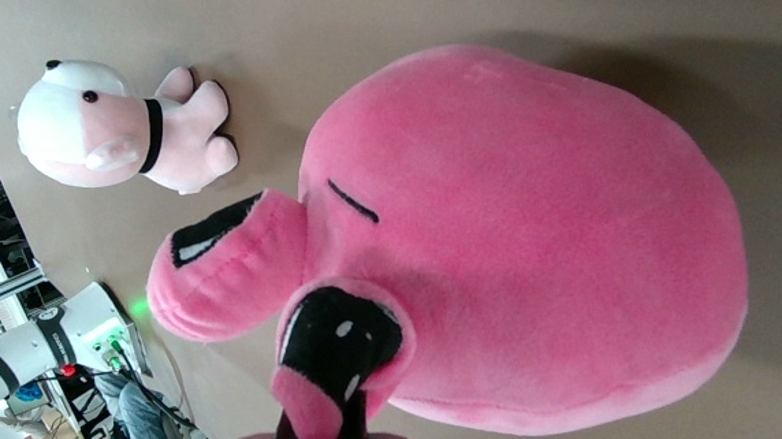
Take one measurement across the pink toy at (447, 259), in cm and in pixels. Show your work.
True size ≈ 14.8 cm
Endpoints: (330, 106), (577, 429)
Apparent size = √((577 − 330)² + (429 − 106)²) = 407 px
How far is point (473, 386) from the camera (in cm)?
17.6
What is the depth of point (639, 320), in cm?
16.9
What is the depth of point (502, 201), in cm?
17.8
